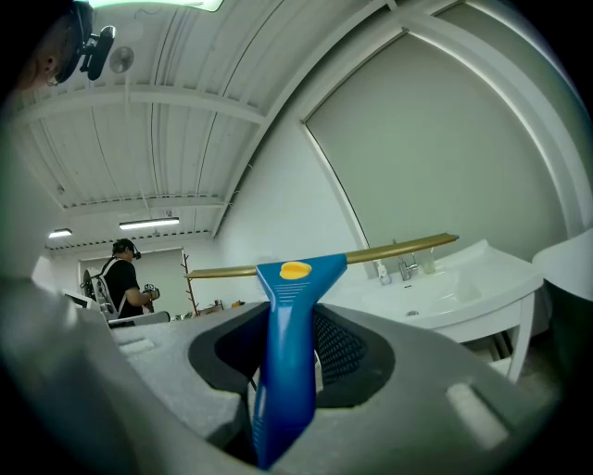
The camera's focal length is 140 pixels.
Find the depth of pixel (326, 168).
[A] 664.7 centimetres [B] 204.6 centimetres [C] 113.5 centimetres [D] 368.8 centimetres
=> C
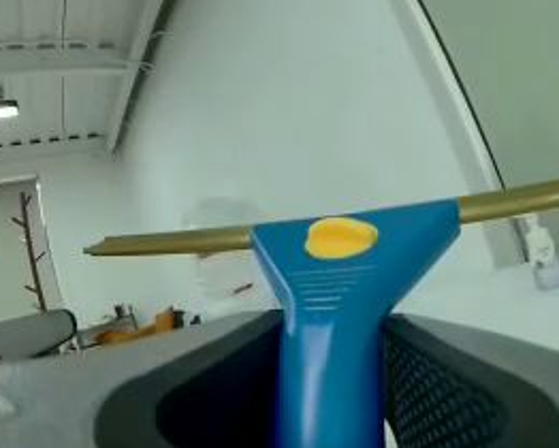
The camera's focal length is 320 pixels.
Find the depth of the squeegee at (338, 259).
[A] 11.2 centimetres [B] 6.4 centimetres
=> A
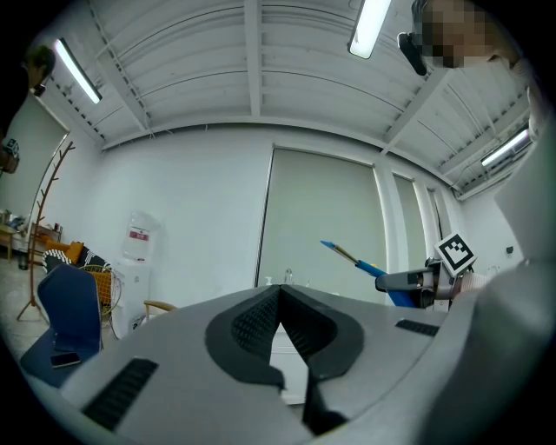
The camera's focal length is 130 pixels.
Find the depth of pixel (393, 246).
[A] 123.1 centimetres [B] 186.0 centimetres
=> A
